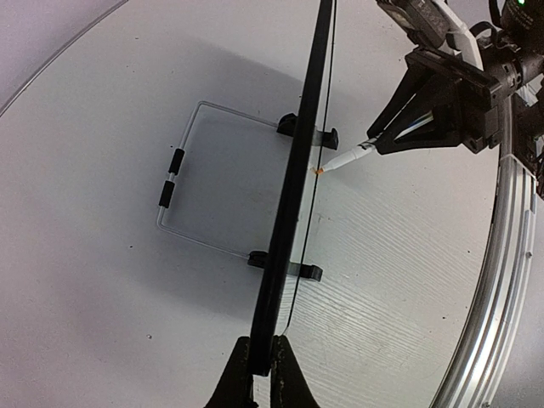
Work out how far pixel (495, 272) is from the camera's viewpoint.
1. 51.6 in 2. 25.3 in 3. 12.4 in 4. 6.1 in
3
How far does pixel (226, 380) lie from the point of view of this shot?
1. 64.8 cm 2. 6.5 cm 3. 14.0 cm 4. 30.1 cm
2
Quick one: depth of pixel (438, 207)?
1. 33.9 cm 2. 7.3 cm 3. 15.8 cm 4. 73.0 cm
1
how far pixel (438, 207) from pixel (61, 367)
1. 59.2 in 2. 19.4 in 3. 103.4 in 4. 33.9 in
2
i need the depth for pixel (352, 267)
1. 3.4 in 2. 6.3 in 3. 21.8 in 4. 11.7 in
4
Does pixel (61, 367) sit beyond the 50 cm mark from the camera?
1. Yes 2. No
2
